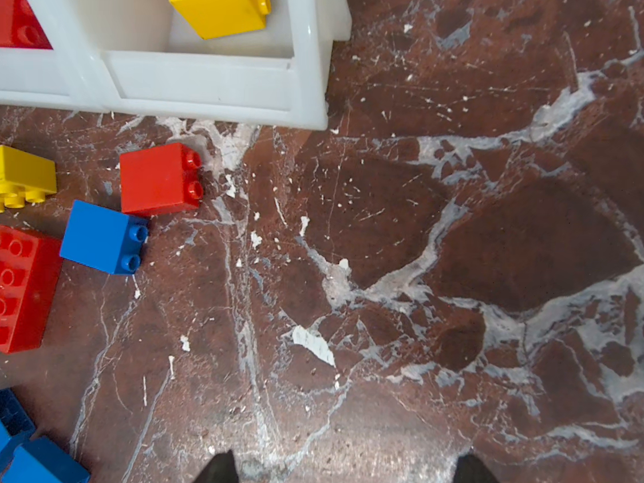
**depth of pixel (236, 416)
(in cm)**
20.8 cm

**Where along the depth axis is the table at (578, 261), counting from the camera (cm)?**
17.2 cm

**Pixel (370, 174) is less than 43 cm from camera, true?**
yep

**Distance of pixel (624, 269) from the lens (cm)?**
16.7 cm

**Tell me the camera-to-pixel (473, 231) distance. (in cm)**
18.5 cm

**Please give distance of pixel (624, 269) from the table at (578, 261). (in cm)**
1.9 cm

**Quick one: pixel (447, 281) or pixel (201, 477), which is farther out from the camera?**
pixel (447, 281)

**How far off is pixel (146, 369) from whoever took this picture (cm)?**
22.5 cm

